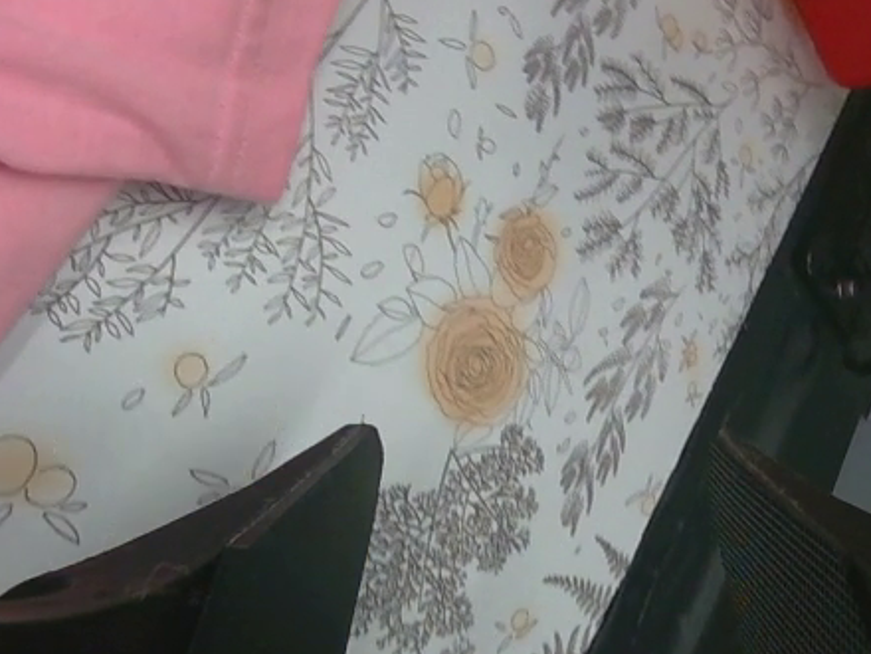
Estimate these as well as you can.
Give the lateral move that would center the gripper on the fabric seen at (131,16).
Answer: Left by 8.2cm
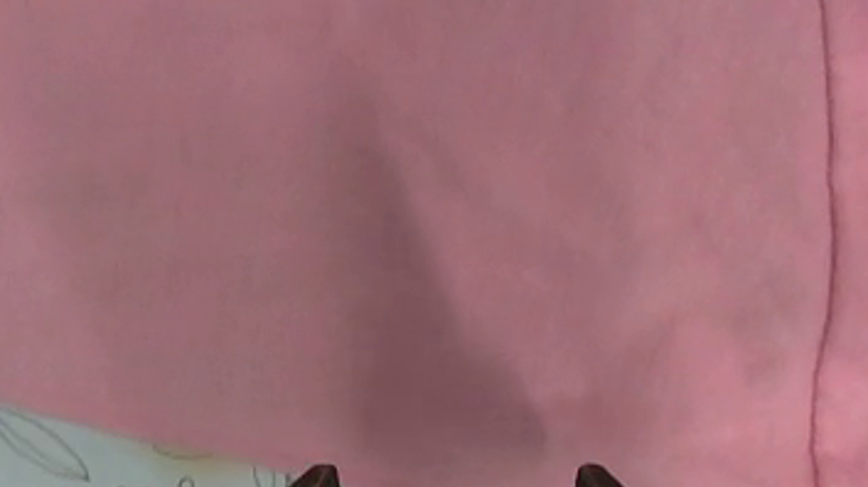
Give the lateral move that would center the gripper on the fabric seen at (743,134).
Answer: Right by 4.2cm
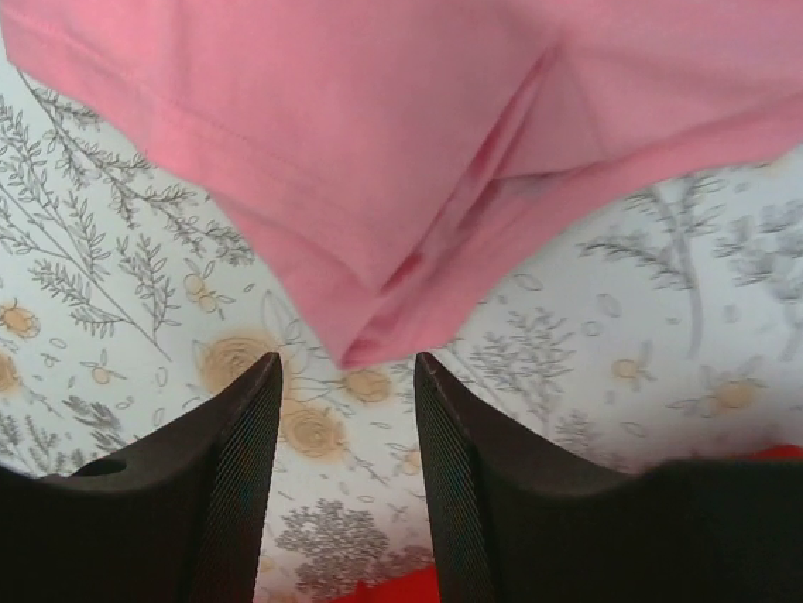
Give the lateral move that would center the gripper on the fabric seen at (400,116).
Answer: Right by 1.8cm
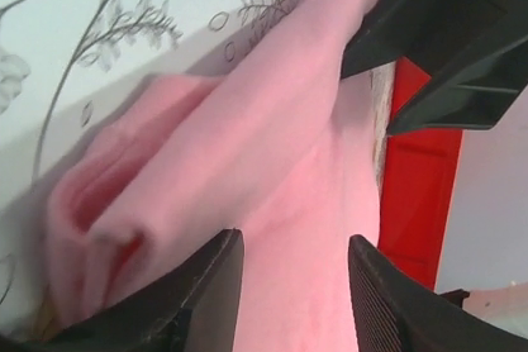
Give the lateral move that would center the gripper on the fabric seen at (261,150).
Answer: Left by 0.9cm
